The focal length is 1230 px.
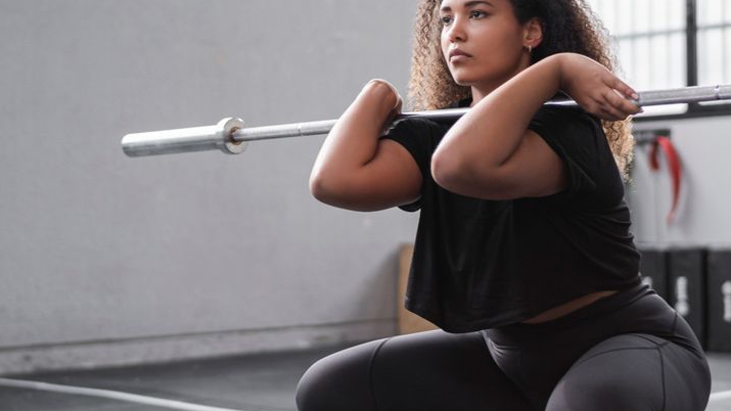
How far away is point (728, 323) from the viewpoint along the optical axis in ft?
20.8

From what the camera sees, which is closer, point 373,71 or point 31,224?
point 31,224

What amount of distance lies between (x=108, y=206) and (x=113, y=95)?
522 mm

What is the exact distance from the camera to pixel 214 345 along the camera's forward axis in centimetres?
632

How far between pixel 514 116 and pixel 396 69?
5568 mm

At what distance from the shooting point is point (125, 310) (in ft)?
19.6

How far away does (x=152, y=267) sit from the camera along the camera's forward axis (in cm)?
608

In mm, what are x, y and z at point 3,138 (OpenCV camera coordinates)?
(-1585, -294, 5563)

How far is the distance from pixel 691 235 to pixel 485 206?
18.1 feet

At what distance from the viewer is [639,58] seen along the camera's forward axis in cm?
735

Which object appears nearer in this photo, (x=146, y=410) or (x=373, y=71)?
(x=146, y=410)

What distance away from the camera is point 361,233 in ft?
22.8

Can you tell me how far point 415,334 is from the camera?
1909 millimetres

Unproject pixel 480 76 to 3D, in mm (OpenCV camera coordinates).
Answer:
(172, -194, 1834)

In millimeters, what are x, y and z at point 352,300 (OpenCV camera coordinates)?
(-73, 531, 6918)

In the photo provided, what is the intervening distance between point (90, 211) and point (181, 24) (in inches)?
41.0

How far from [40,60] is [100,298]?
1.13 metres

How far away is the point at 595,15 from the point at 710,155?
512cm

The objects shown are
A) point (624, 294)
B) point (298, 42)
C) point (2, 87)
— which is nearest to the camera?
point (624, 294)

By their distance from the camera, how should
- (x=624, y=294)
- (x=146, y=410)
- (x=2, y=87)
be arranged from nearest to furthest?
(x=624, y=294), (x=146, y=410), (x=2, y=87)

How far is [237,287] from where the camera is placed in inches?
253

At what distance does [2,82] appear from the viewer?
5558 millimetres

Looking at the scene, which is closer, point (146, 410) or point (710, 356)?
point (146, 410)
